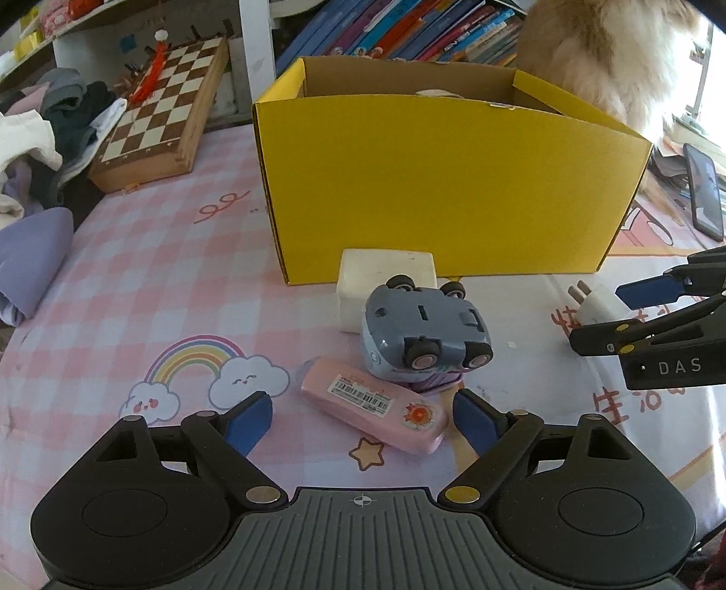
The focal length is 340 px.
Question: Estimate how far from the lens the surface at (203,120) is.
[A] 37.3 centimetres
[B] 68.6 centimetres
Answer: [A] 37.3 centimetres

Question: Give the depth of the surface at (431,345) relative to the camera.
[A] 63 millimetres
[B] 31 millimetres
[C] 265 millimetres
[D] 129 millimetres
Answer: [D] 129 millimetres

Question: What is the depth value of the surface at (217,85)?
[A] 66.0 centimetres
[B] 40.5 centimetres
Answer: [B] 40.5 centimetres

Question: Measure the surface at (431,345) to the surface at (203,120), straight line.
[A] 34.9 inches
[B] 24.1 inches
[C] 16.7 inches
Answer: [C] 16.7 inches

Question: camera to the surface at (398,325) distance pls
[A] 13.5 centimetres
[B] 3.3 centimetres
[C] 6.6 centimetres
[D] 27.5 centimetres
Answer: [A] 13.5 centimetres

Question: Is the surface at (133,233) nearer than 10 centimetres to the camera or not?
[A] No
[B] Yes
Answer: [A] No

